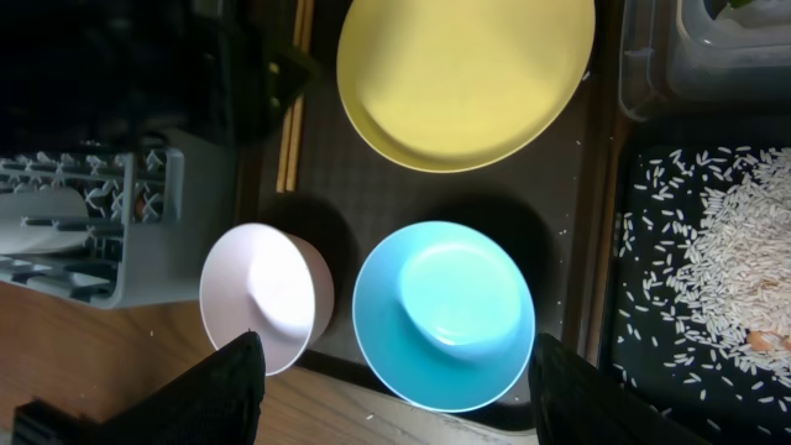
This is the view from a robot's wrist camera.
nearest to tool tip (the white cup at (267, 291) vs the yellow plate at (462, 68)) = yellow plate
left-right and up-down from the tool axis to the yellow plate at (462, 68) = right 51 mm, up 51 mm
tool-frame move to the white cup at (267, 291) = left 115 mm, down 138 mm, forward 233 mm
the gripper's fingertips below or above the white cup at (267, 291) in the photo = below
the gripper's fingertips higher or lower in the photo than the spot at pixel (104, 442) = higher
